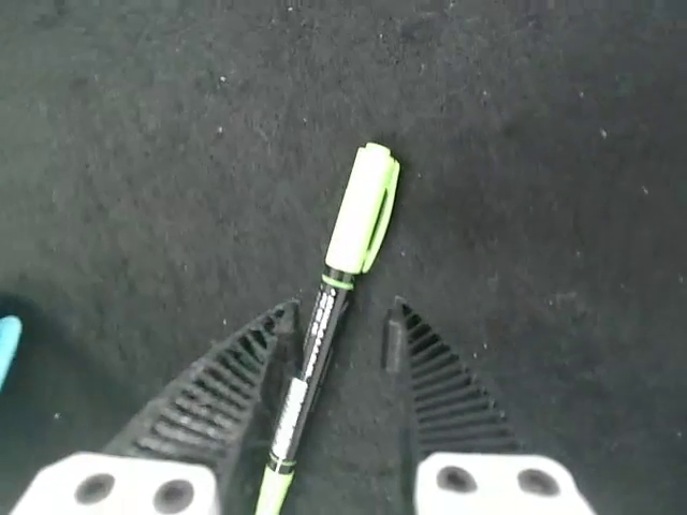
The real-world width of the lime green cap seen at (363, 219) is close to 0.017 m.
Along its longest axis, the lime green cap seen at (363, 219) measures 0.041 m.
